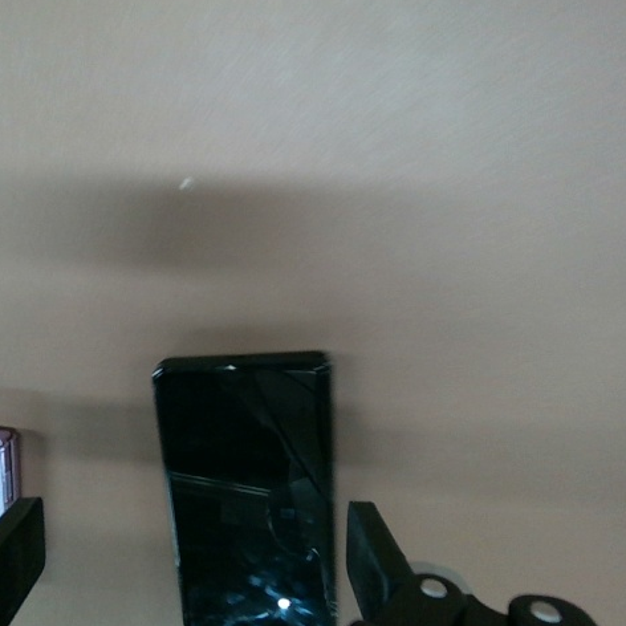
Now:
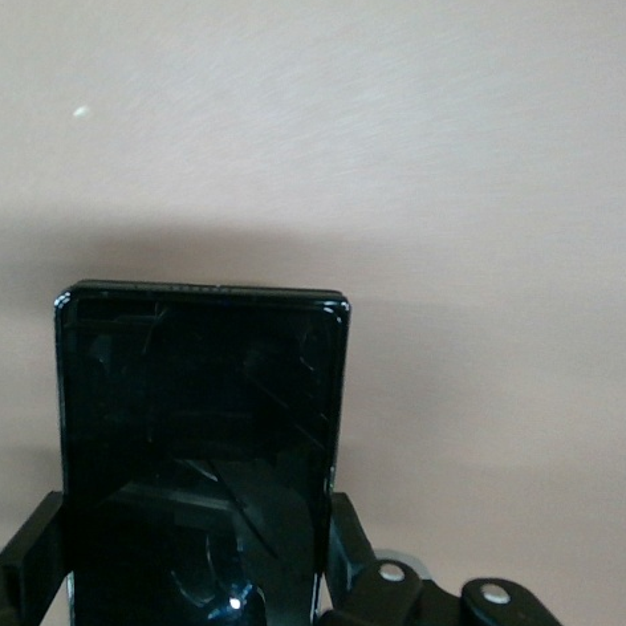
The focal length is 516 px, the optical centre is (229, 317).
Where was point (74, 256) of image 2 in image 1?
[178, 305]
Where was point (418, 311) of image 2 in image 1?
[474, 335]
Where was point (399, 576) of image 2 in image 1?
on the gripper
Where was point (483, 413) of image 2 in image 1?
[534, 418]
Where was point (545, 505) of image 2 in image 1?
[594, 495]
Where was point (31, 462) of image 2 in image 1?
[148, 469]
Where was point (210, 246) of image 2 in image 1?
[291, 291]
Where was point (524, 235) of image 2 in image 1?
[570, 266]
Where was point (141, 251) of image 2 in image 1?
[233, 298]
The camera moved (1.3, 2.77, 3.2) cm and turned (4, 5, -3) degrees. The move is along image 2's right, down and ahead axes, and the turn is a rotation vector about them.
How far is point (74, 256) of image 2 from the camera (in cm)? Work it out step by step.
Match in image 1: (178, 305)
Lens distortion: small
With the camera's turn undone = (178, 305) rotated by (-4, -5, 3) degrees = (132, 337)
Disparity in y = 337 - 256 = 81 px
Pixels from centre = 337 - 317 = 20 px
Depth = (focal length * move down - pixels from centre * move ahead) / disparity = (516 * 2.77 - 20 * 3.2) / 81 = (1429.32 - 64) / 81 = 1365.32 / 81 = 16.9 cm
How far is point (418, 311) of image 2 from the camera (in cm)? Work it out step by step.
Match in image 1: (474, 335)
Lens distortion: small
With the camera's turn undone = (474, 335) rotated by (-4, -5, 3) degrees = (420, 381)
Disparity in y = 381 - 311 = 70 px
Pixels from centre = 381 - 317 = 64 px
Depth = (focal length * move down - pixels from centre * move ahead) / disparity = (516 * 2.77 - 64 * 3.2) / 70 = (1429.32 - 204.8) / 70 = 1224.52 / 70 = 17.5 cm
